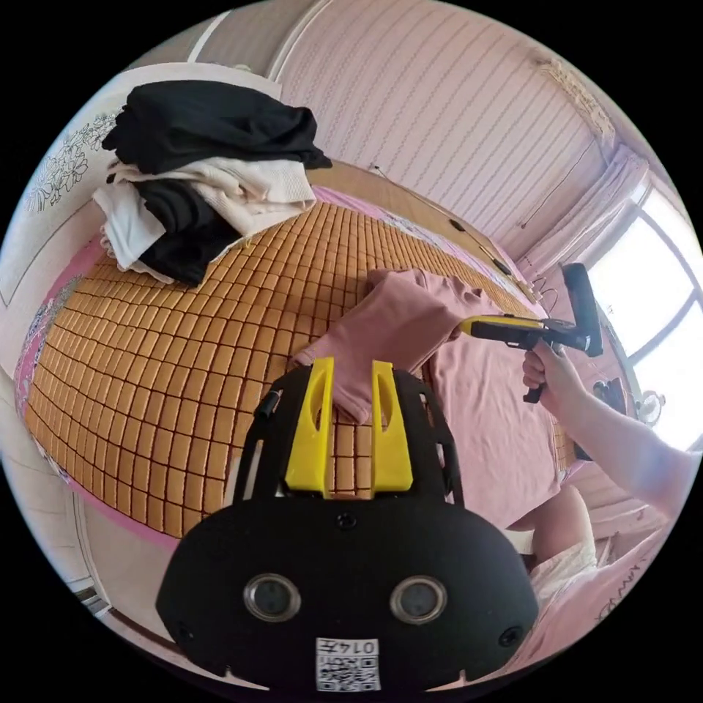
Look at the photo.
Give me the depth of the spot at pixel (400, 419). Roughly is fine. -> 8 cm, roughly.
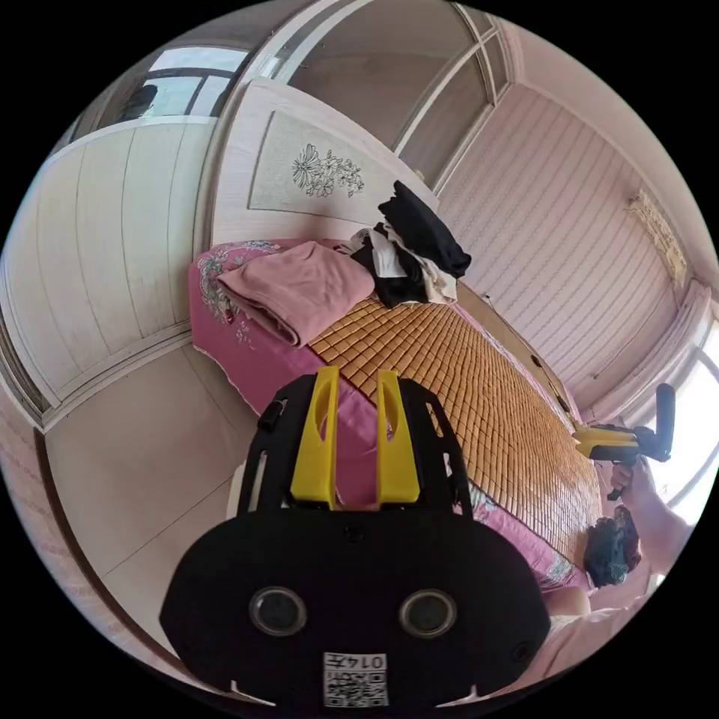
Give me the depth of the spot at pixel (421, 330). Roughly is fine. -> 64 cm, roughly.
